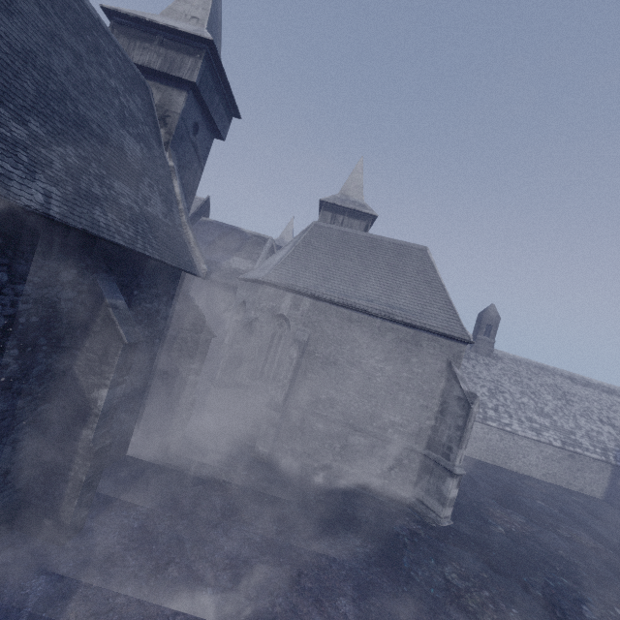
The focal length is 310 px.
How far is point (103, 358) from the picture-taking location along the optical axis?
7.14m

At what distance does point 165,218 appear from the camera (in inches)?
411

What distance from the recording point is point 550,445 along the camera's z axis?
23719 mm

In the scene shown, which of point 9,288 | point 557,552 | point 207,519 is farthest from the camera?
point 557,552

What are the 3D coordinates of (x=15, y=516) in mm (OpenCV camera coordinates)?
(-6621, 4657, 6980)

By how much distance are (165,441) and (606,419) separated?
3470 cm

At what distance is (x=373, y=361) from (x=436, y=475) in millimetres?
5168

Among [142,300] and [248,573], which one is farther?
[142,300]

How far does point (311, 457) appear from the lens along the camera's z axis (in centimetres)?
1427

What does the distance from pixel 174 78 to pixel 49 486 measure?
13.7 m

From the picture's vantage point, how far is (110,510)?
8.42 meters

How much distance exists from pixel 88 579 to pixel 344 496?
895cm

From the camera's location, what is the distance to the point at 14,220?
5090mm

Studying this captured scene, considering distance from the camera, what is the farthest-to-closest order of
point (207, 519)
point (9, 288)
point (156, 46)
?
point (156, 46) > point (207, 519) > point (9, 288)

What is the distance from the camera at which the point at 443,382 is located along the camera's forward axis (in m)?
13.6

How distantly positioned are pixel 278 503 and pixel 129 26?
18554 millimetres

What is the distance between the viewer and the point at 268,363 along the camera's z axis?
15.6m

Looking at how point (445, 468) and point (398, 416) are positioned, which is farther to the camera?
point (398, 416)

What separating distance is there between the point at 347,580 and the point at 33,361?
30.9 ft

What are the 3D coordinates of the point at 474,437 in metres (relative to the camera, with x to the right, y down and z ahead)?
(12.78, 9.91, 24.12)

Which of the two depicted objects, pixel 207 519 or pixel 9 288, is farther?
pixel 207 519

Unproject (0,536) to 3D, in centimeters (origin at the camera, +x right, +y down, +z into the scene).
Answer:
(-671, 491, 672)

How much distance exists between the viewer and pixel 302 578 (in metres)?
8.09
